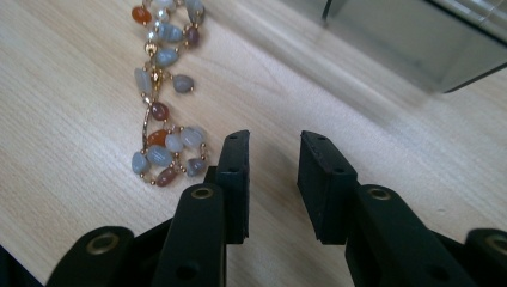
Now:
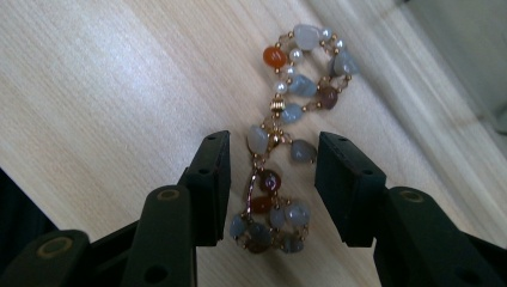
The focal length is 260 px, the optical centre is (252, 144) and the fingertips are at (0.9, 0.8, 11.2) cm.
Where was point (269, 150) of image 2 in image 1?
[156, 89]
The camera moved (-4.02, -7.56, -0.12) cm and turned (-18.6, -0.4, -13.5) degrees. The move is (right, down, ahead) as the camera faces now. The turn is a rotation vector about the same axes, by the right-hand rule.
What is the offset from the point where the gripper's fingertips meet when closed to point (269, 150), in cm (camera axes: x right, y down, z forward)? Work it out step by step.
In image 1: (156, 89)
Lens distortion: small
Without the rotation = (156, 89) rotated by (18.6, 0.4, 13.5) degrees = (172, -34)
Shift in y = -34 − 150 = -184 px
Pixels from centre = -34 − 144 = -178 px
Depth = (focal length × move down − pixels from centre × move ahead) / shift = (260 × (-7.56) − (-178) × (-0.12)) / (-184) = (-1965.6 − 21.36) / (-184) = -1986.96 / (-184) = 10.8 cm
Right of the camera = (x − centre x) × depth / focal length = (269 − 252) × 10.8 / 260 = 0.7 cm
Down from the camera = (y − centre y) × depth / focal length = (150 − 144) × 10.8 / 260 = 0.2 cm
From the fingertips = (right, down, depth) − fingertips = (0.7, 0.2, 10.8) − (0.9, 0.8, 11.2) = (-0.2, -0.6, -0.4) cm
Between the fingers? yes
